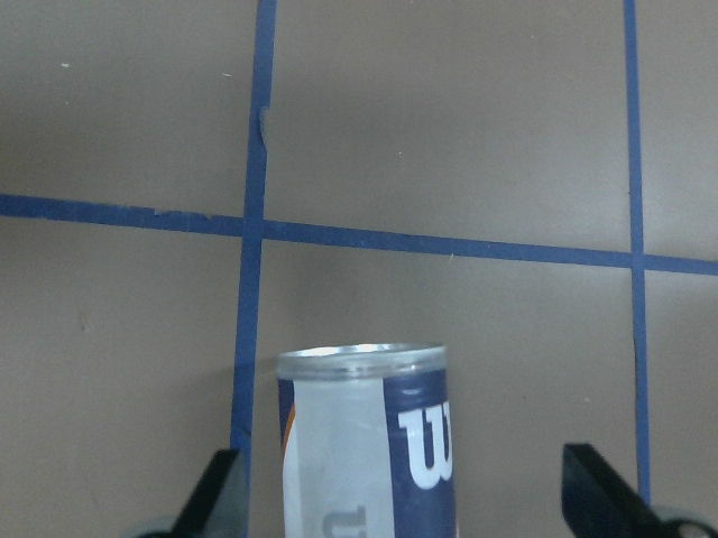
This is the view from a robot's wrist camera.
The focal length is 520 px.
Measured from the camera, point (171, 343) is 25 cm away.
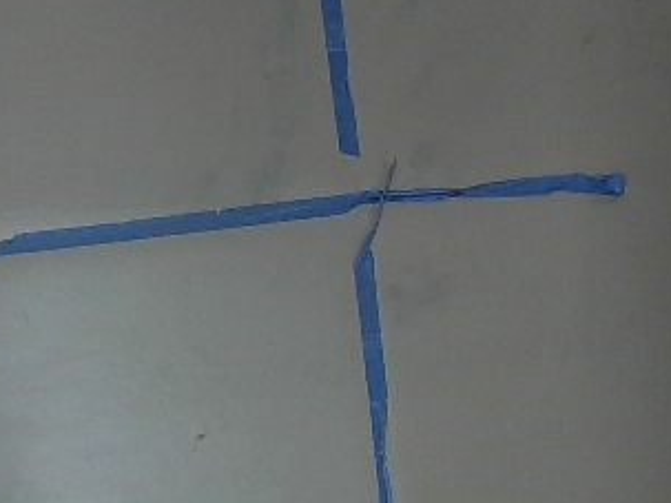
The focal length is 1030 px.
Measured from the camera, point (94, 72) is 52 cm away.
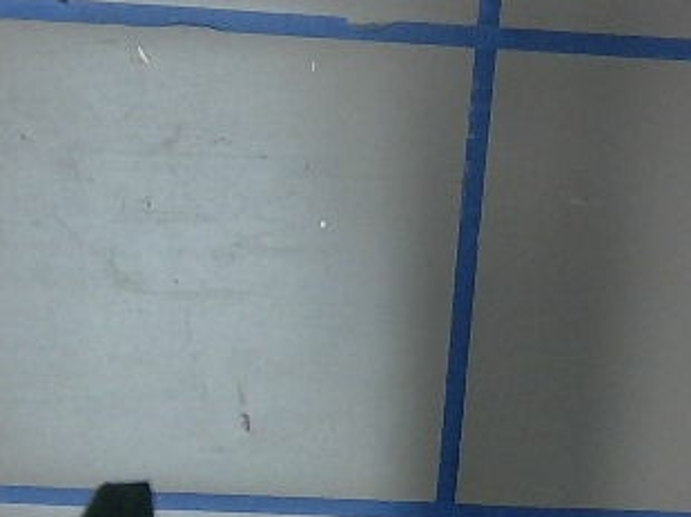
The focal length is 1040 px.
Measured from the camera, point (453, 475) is 52 cm away.
